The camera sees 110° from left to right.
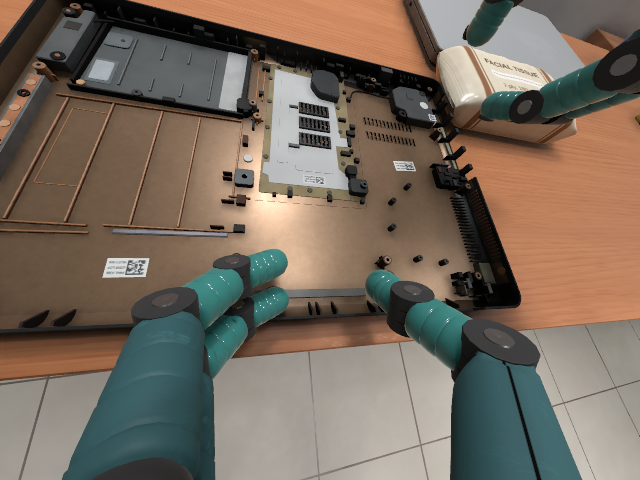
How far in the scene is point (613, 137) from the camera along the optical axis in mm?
362

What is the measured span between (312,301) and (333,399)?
0.822m

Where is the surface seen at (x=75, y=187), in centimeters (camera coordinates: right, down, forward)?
(-14.6, -3.1, 13.6)

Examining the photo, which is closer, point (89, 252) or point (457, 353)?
point (457, 353)

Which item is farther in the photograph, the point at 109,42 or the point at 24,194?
the point at 109,42

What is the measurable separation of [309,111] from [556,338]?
160.5 cm

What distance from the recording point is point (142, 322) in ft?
0.204

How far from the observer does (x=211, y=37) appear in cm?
20.0

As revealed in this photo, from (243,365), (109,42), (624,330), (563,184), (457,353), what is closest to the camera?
(457,353)

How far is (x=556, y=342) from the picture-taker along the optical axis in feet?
3.646

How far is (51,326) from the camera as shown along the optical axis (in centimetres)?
10.7

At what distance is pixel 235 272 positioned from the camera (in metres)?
0.096

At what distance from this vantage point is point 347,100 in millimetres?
226

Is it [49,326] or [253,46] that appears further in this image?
[253,46]

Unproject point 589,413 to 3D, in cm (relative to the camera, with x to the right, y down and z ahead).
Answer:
(119.9, 77.2, 101.0)

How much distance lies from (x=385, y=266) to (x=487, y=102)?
12.2 cm

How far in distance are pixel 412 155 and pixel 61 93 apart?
27.7 cm

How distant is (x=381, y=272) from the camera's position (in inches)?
4.66

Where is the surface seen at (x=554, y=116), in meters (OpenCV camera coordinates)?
(0.123, -0.065, 0.119)

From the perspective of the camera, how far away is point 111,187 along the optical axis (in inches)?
5.55

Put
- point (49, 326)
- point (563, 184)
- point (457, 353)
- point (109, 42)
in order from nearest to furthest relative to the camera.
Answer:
1. point (457, 353)
2. point (49, 326)
3. point (109, 42)
4. point (563, 184)

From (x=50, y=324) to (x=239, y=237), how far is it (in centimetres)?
9.2

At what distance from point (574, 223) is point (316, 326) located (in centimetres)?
31.1
